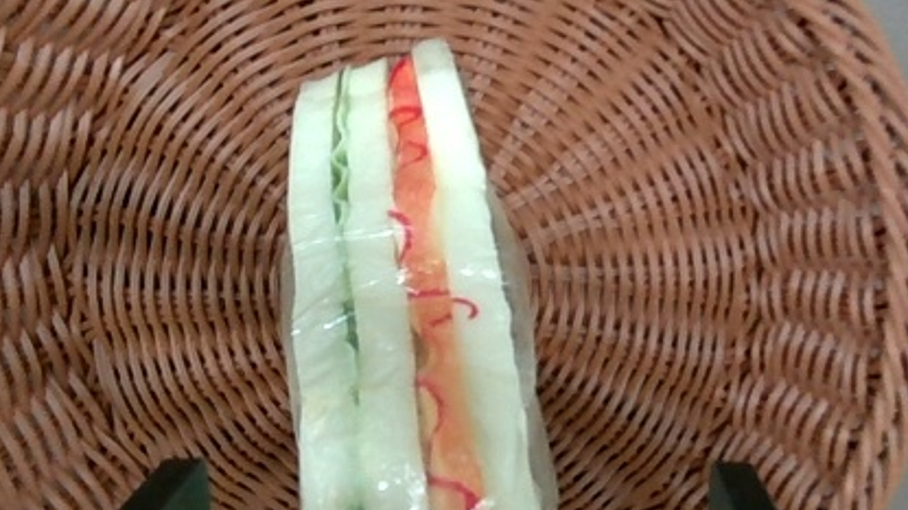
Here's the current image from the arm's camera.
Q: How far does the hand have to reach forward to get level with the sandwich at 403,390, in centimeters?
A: 1.3 cm
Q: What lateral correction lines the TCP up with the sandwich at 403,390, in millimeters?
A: left: 13 mm
